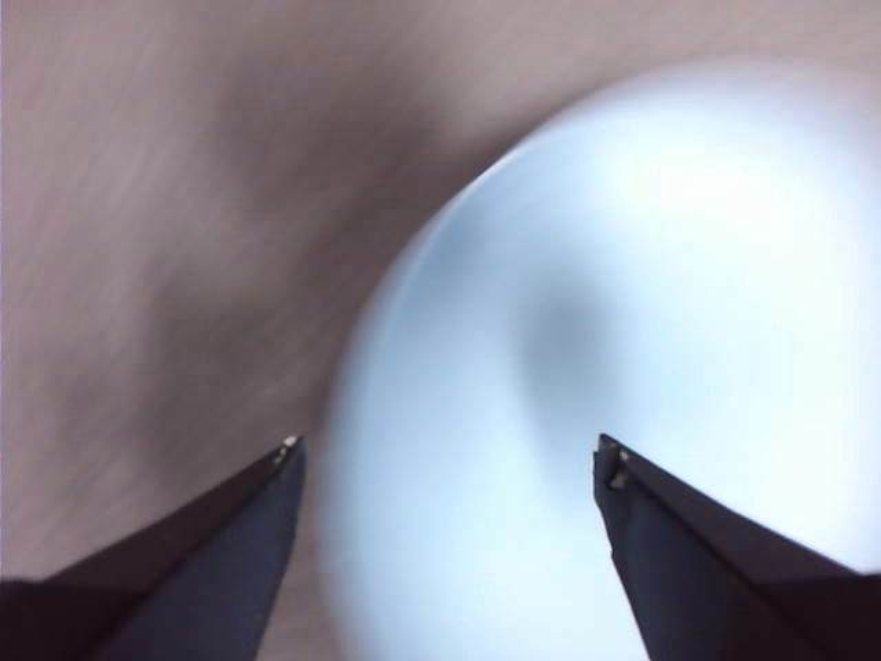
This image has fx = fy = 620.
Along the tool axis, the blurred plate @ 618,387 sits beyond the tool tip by 7.4 cm.
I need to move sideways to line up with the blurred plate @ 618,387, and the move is 5.6 cm to the right.
